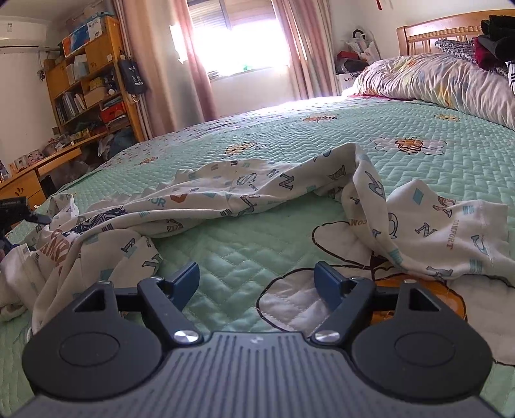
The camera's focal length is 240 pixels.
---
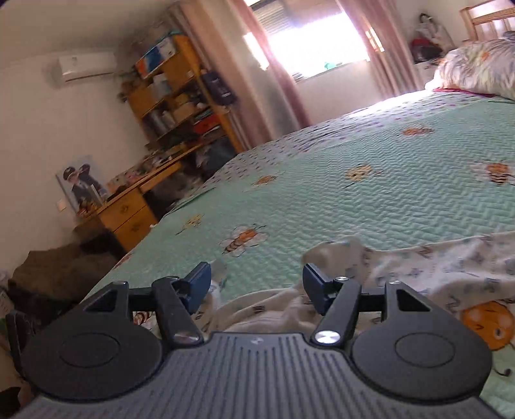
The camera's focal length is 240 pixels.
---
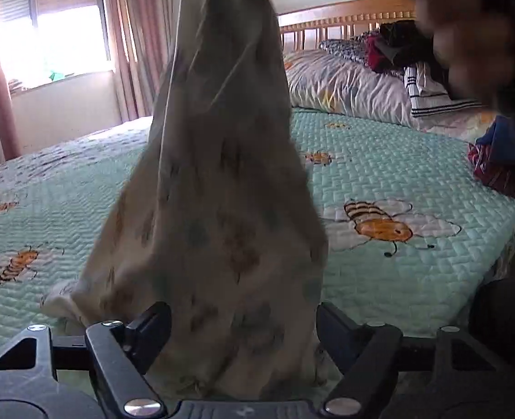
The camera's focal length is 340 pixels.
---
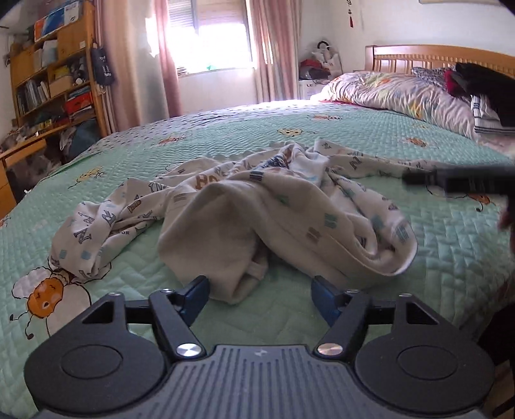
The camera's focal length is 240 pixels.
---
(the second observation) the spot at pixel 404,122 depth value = 769 millimetres
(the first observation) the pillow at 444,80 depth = 544 millimetres
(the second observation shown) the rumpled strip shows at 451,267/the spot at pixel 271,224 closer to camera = The rumpled strip shows at 451,267
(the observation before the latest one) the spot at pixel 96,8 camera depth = 2538 millimetres
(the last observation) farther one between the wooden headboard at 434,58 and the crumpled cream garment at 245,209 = The wooden headboard
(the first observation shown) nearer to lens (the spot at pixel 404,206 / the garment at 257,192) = The spot at pixel 404,206
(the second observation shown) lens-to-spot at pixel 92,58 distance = 1779 millimetres
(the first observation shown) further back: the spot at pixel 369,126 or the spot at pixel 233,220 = The spot at pixel 369,126
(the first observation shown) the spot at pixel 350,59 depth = 1863 millimetres
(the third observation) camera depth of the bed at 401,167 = 597 millimetres
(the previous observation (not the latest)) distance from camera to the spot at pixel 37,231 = 514 millimetres
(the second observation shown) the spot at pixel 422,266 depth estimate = 236 millimetres
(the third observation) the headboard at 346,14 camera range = 1532 millimetres
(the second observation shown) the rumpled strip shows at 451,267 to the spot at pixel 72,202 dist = 2284 millimetres
